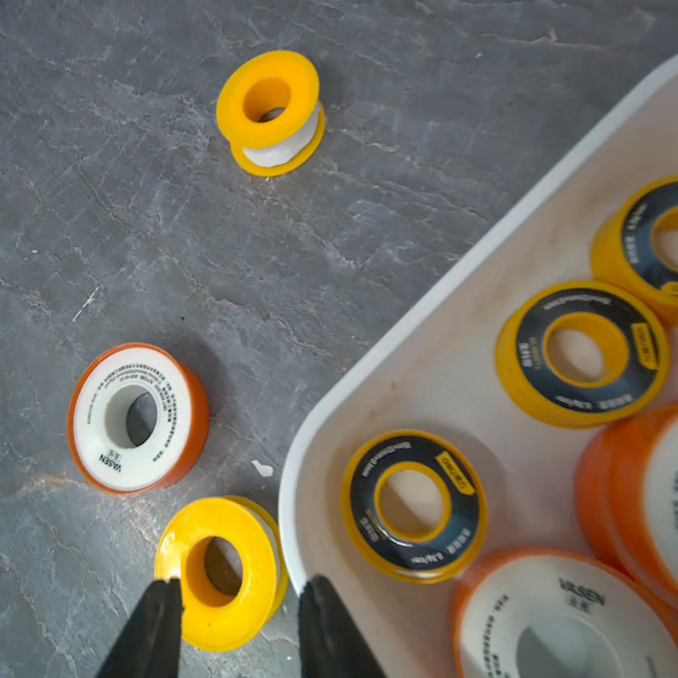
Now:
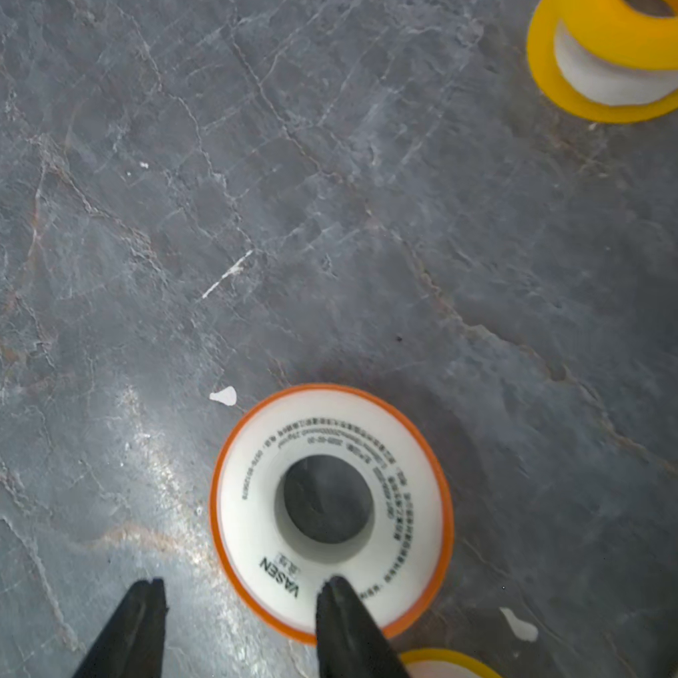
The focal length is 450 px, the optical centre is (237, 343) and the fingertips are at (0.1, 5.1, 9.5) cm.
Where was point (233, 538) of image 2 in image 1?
[84, 448]
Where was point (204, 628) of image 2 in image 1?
[87, 529]
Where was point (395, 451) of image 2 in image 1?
[164, 372]
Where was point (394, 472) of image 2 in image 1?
[165, 384]
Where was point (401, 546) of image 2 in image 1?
[171, 424]
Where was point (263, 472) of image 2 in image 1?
[98, 405]
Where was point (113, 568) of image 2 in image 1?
[29, 506]
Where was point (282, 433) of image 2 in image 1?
[106, 379]
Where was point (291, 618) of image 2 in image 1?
[118, 484]
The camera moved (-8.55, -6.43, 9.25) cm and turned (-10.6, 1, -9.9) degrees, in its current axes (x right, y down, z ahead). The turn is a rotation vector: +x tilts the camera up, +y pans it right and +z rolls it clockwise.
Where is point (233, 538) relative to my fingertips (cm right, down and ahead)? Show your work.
Same point in image 1: (84, 448)
Lens distortion: small
Without the rotation = (84, 448) rotated by (10.6, -1, 9.9) degrees = (70, 336)
Shift in y = 336 - 538 = -202 px
Pixels from centre = 336 - 343 = -7 px
Depth = (focal length × move down - pixels from centre × move ahead) / shift = (450 × (-6.43) - (-7) × 9.25) / (-202) = (-2893.5 - (-64.75)) / (-202) = -2828.75 / (-202) = 14.0 cm
Right of the camera ≈ -0.1 cm
Down from the camera ≈ 5.7 cm
From the fingertips = (right, down, depth) - fingertips = (-0.1, 5.7, 14.0) - (0.1, 5.1, 9.5) = (-0.2, 0.6, 4.5) cm
Between the fingers? no
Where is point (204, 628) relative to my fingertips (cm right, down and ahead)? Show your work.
Same point in image 1: (87, 529)
Lens distortion: small
Without the rotation = (87, 529) rotated by (10.6, -1, 9.9) degrees = (65, 411)
Shift in y = 411 - 628 = -217 px
Pixels from centre = 411 - 343 = 68 px
Depth = (focal length × move down - pixels from centre × move ahead) / shift = (450 × (-6.43) - 68 × 9.25) / (-217) = (-2893.5 - 629) / (-217) = -3522.5 / (-217) = 16.2 cm
Right of the camera ≈ -1.2 cm
Down from the camera ≈ 9.6 cm
From the fingertips = (right, down, depth) - fingertips = (-1.2, 9.6, 16.2) - (0.1, 5.1, 9.5) = (-1.3, 4.5, 6.7) cm
Between the fingers? no
